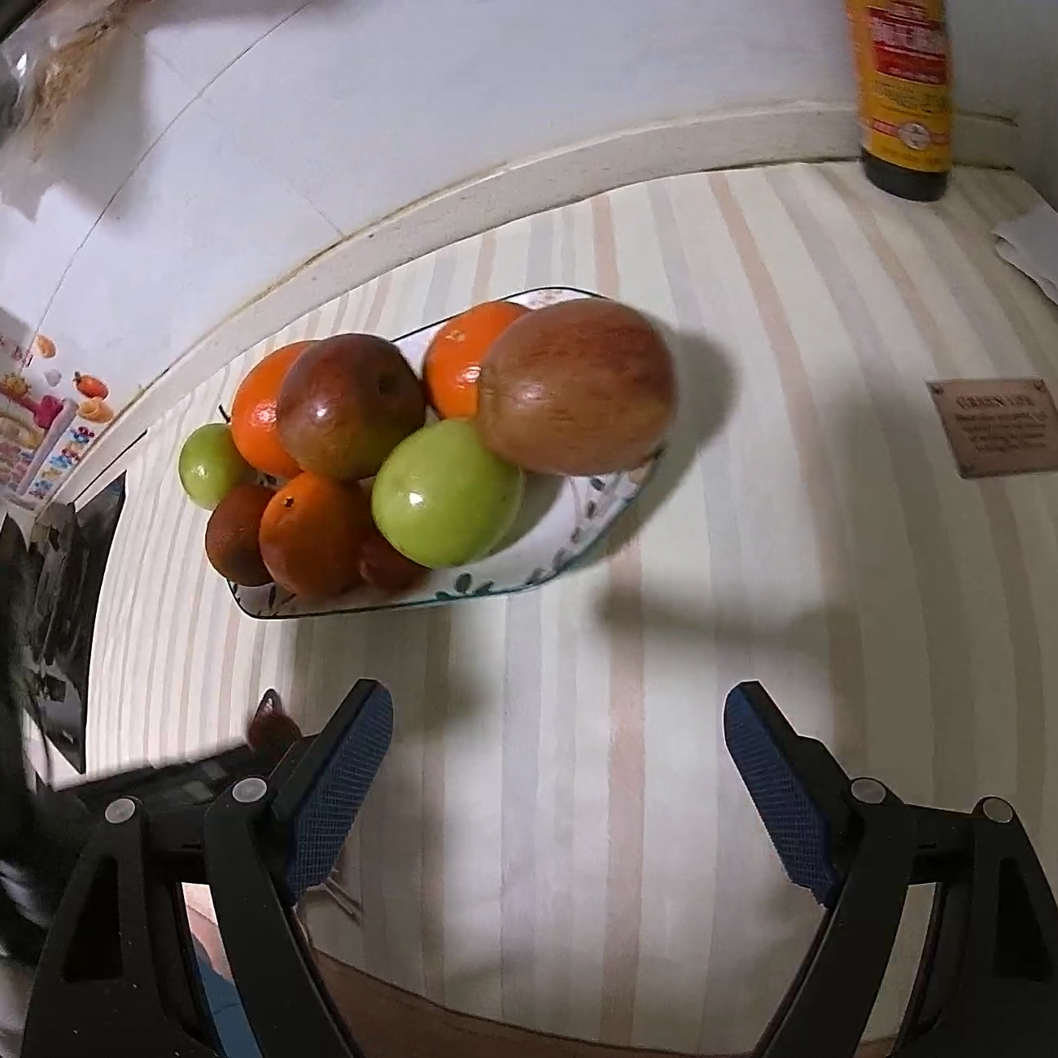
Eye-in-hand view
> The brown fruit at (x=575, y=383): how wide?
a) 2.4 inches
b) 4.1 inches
a) 2.4 inches
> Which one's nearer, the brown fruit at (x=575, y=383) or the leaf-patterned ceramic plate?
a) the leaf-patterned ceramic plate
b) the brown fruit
b) the brown fruit
